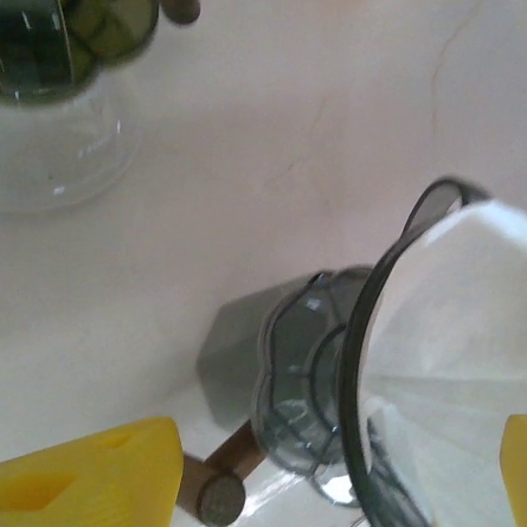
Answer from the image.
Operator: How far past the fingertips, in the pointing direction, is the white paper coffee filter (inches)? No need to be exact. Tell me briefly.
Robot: Approx. 3 inches.
